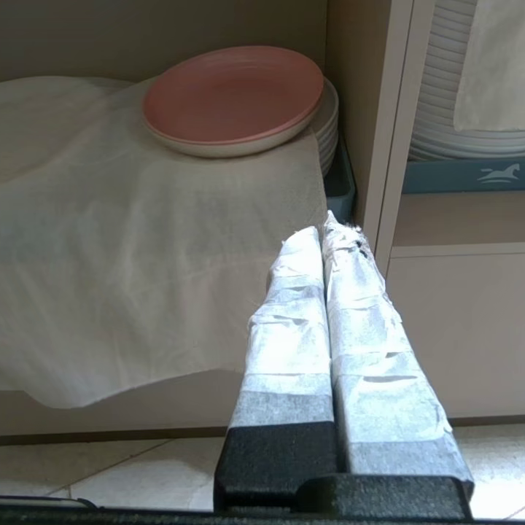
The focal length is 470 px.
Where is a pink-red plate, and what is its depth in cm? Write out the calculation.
Position in the image: (237, 93)
Endpoints: (144, 111), (323, 80)
Size in pixels = sqrt((323 - 144)^2 + (111 - 80)^2) = 182 px
Physical size: about 19.0 cm
Distance = focal length * physical size / size in pixels = 470 * 19.0 / 182 = 49.1 cm
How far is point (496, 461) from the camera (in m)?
0.690
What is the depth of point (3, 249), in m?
0.453
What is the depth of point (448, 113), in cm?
46.5
